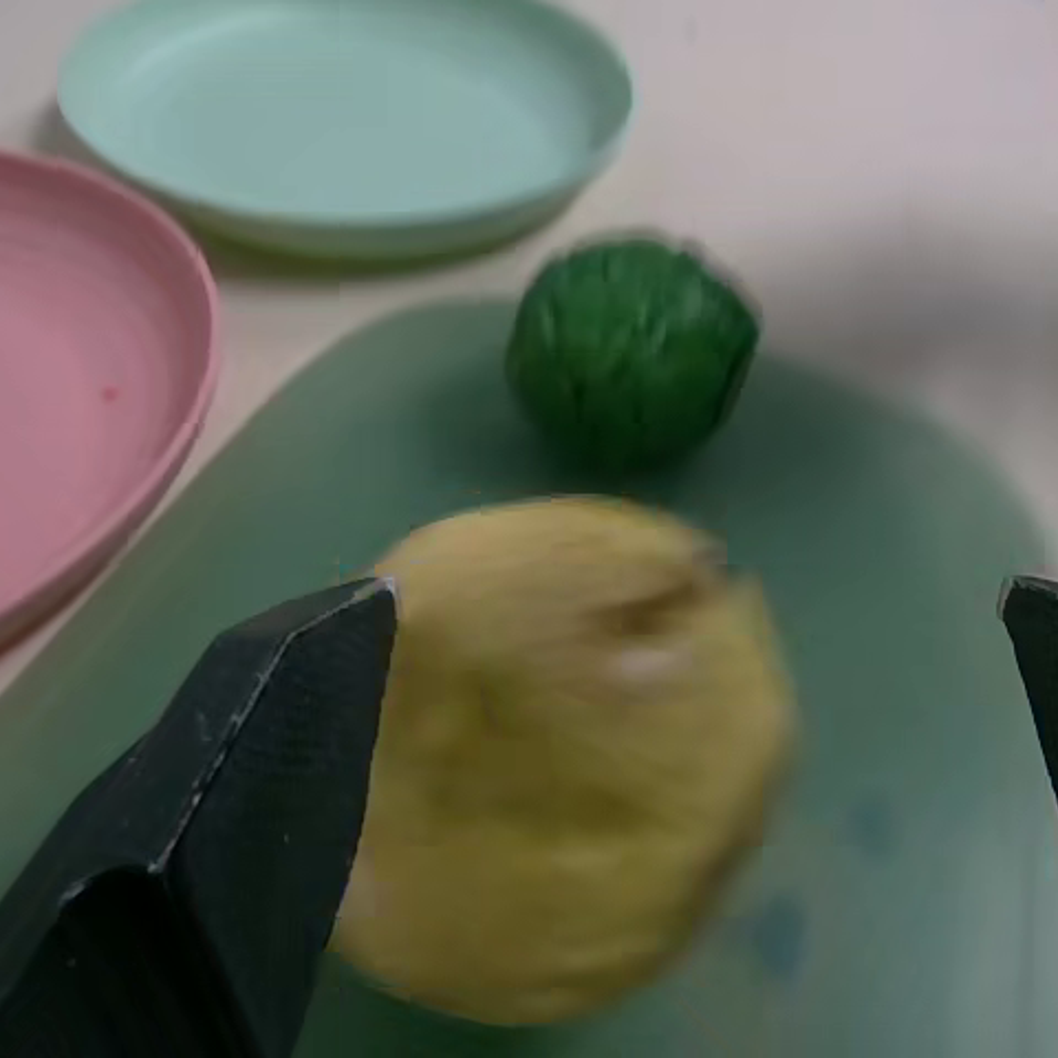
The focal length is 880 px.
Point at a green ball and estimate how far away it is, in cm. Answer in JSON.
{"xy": [633, 342], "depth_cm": 19.0}
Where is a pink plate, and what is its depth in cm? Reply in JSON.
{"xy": [65, 298], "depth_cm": 24.7}
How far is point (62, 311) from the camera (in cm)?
24.4
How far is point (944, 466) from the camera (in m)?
0.241
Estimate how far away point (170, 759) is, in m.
0.062
